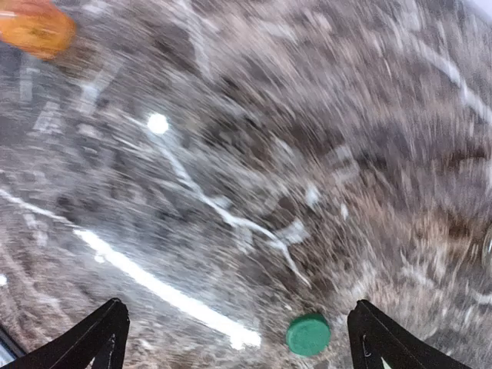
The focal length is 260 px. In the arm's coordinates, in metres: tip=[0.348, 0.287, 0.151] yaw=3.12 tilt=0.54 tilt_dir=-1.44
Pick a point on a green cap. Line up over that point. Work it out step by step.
Green cap: at (308, 332)
Spot straight below the gripper: (253, 260)
Gap right in the picture: about 0.048 m
Gap up in the picture: about -0.066 m
Picture right, in the arm's axes = (cos(yaw), sin(yaw)) = (cos(3.12), sin(3.12)) = (-1.000, 0.022)
Picture up, in the arm's axes = (-sin(yaw), cos(yaw)) = (-0.022, -1.000)
Move = gap right * picture right + gap up * picture up = 0.048 * (-1.000, 0.022) + (-0.066) * (-0.022, -1.000) = (-0.047, 0.067) m
Goal = tip + move = (0.348, 0.287) + (-0.047, 0.067) = (0.301, 0.354) m
Distance to move = sqrt((-0.047)^2 + 0.067^2) = 0.082 m
Lined up before the move (within 0.02 m)? 0.082 >= 0.02, so no
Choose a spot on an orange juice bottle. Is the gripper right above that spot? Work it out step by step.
Orange juice bottle: at (34, 26)
Spot straight below the gripper: (253, 260)
Gap right in the picture: about -0.215 m
Gap up in the picture: about 0.223 m
Picture right, in the arm's axes = (cos(yaw), sin(yaw)) = (cos(3.12), sin(3.12)) = (-1.000, 0.022)
Picture up, in the arm's axes = (-sin(yaw), cos(yaw)) = (-0.022, -1.000)
Move = gap right * picture right + gap up * picture up = -0.215 * (-1.000, 0.022) + 0.223 * (-0.022, -1.000) = (0.210, -0.228) m
Goal = tip + move = (0.348, 0.287) + (0.210, -0.228) = (0.558, 0.059) m
Distance to move = sqrt(0.210^2 + (-0.228)^2) = 0.310 m
Lined up (within 0.02 m)? 0.310 >= 0.02, so no
